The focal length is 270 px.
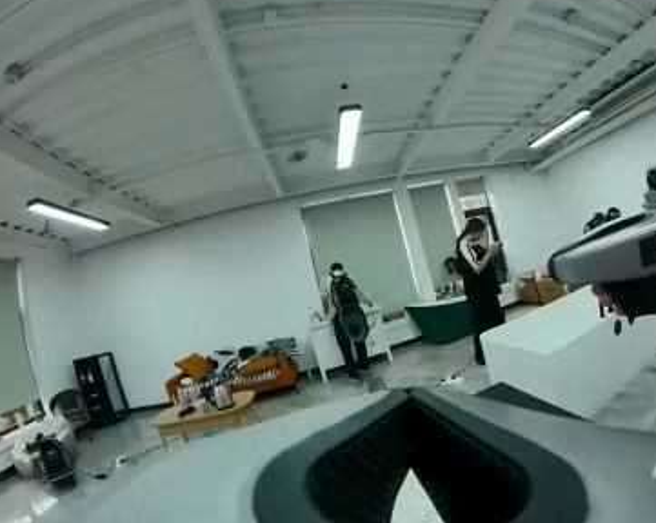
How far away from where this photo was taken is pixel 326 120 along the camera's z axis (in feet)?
9.02

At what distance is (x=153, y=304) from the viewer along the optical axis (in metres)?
4.11

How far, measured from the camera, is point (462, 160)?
4.17 m

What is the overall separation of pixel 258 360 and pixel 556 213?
232.99 inches

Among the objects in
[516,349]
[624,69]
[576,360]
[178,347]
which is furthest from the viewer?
[178,347]

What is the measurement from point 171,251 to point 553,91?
229.02 inches

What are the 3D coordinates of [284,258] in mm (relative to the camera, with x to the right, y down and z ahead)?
(-666, -41, 4274)

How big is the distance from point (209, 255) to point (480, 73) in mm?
4256

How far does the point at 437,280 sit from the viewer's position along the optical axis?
4.35 meters

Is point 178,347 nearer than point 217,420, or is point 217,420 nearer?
point 217,420

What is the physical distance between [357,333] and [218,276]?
7.501 feet

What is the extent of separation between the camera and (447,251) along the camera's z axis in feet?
14.41

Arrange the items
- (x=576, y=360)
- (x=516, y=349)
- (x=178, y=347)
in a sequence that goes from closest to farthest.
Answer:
1. (x=576, y=360)
2. (x=516, y=349)
3. (x=178, y=347)

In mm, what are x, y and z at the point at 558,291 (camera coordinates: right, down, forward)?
(3372, 475, 3131)

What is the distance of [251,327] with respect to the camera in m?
4.14

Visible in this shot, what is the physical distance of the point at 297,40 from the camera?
5.430 ft

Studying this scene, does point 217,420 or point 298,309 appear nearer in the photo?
point 217,420

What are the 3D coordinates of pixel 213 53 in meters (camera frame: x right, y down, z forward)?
(-0.754, -1.226, 1.437)

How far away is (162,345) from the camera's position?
13.290 ft

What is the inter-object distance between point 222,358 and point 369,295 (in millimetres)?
2353

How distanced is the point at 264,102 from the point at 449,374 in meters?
3.17

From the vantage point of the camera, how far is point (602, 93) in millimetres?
2168
